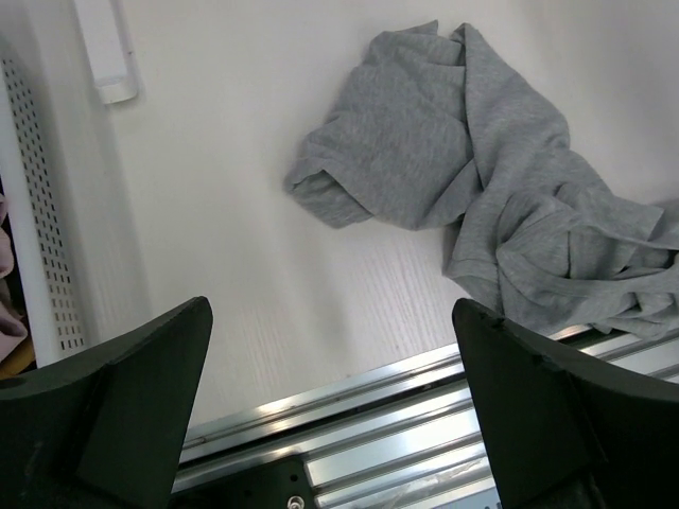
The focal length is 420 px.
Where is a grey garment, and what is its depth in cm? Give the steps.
Pixel: (435, 138)
Edge pixels: (464, 286), (556, 109)
Size in the image = sqrt((556 - 464)**2 + (286 - 109)**2) = 199 px
Physical size ~ 17.5 cm
Depth = focal length * physical size / size in the image = 420 * 17.5 / 199 = 36.9 cm
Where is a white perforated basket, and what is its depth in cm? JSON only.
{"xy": [24, 209], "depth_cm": 26.2}
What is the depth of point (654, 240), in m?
0.340
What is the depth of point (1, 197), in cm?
25.5
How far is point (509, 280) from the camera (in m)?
0.354
